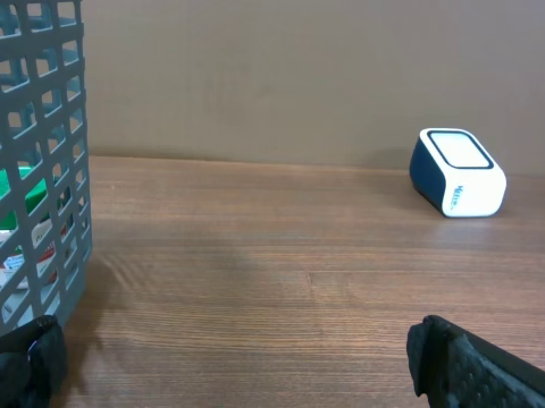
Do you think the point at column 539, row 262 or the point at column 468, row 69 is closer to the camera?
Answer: the point at column 539, row 262
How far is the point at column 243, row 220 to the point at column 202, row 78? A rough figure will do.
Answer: 242 millimeters
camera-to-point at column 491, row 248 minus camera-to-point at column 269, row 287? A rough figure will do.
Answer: 97 millimeters
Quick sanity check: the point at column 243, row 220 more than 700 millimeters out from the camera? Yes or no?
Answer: no
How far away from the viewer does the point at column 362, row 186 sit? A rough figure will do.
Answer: 586 millimeters
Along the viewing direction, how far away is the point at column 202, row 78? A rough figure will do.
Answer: 559 millimeters
